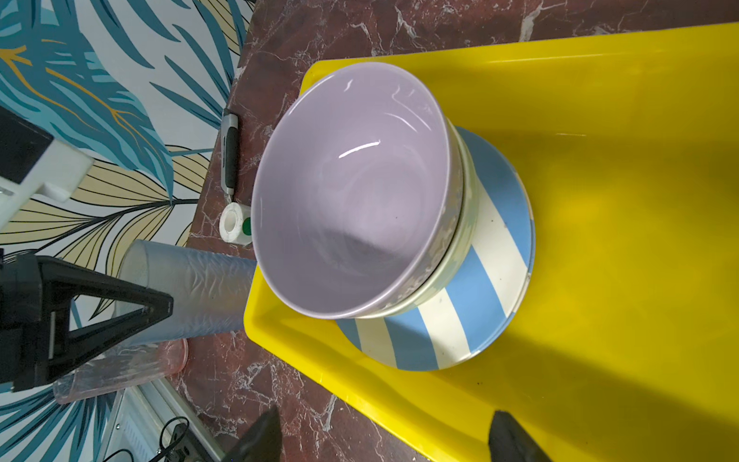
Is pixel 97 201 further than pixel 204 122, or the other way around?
pixel 204 122

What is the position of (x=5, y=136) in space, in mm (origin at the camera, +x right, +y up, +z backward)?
(-192, 46, -179)

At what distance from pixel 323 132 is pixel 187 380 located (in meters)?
0.46

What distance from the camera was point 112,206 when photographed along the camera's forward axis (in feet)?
1.78

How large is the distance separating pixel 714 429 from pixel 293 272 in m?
0.28

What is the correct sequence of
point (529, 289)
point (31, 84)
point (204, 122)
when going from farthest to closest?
point (204, 122) > point (31, 84) > point (529, 289)

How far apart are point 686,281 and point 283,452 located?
1.372 feet

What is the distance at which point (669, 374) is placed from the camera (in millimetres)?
199

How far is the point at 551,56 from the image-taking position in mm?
184

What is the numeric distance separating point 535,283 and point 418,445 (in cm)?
14.6

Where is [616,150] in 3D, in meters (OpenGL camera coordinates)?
(0.186, 0.056, -0.234)

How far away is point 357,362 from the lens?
0.27 meters

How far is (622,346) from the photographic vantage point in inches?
8.44

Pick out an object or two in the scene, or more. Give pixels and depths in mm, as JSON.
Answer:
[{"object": "grey marker", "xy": [230, 155], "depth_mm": 511}, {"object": "pale green bowl", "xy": [464, 221], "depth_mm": 190}, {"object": "lilac bowl", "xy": [348, 196], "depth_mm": 268}]

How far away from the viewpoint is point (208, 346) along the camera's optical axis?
49.2cm

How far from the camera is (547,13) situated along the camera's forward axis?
0.937 ft

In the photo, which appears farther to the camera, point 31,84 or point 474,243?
point 31,84

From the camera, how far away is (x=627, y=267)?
0.22 metres
